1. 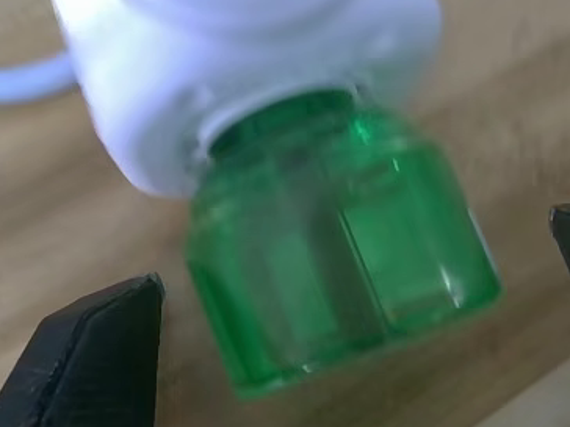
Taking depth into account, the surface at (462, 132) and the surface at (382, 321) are 5.7 cm apart.
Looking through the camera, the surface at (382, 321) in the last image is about 8.1 cm away.
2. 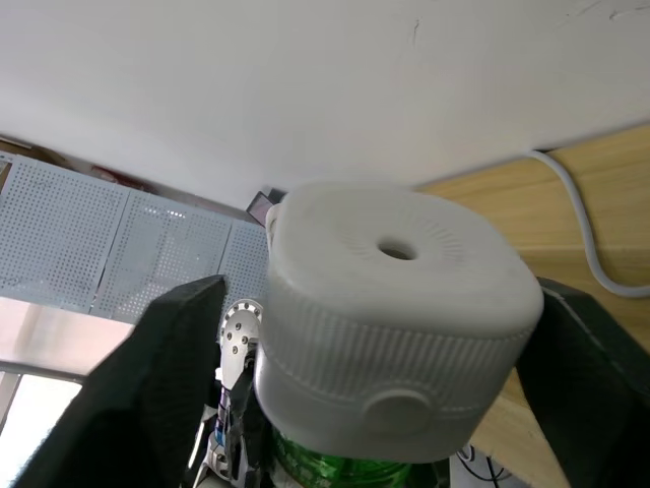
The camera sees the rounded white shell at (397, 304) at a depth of 6.6 cm.
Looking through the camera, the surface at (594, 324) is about 6.9 cm away.
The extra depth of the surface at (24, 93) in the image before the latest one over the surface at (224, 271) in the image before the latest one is 3.0 cm.
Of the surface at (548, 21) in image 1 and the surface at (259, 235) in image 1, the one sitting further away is the surface at (548, 21) in image 1.
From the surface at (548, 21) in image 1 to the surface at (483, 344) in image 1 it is 7.4 cm.
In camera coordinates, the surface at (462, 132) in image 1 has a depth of 12.4 cm.
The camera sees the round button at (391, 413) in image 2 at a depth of 7.3 cm.
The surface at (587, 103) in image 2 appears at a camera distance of 30.3 cm.
